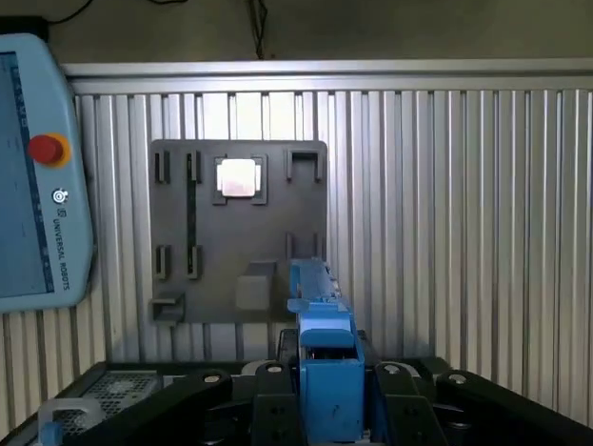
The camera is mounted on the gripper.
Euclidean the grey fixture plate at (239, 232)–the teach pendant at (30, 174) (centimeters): 23.2
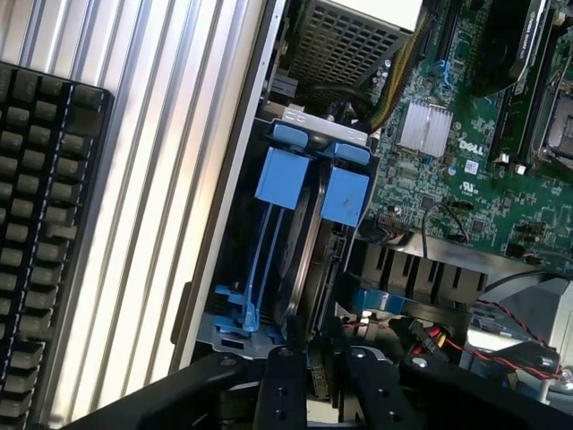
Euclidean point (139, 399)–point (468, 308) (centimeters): 24.8
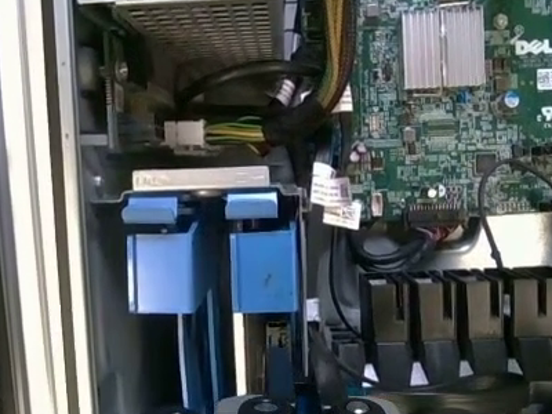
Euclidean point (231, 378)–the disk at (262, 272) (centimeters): 6.9
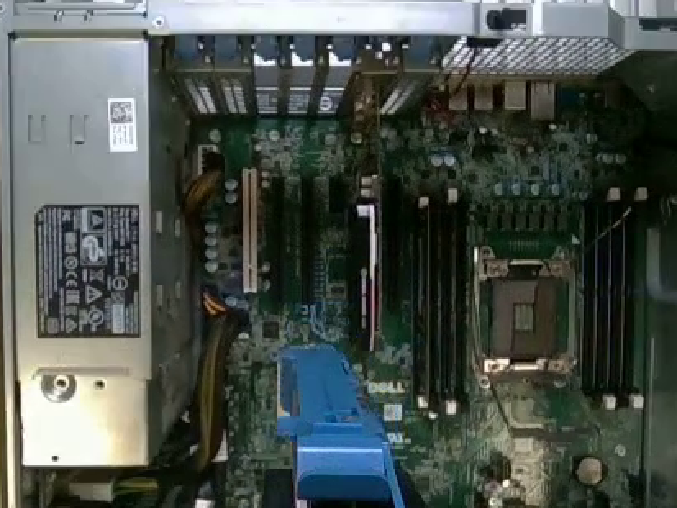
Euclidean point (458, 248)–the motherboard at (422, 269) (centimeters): 3.1
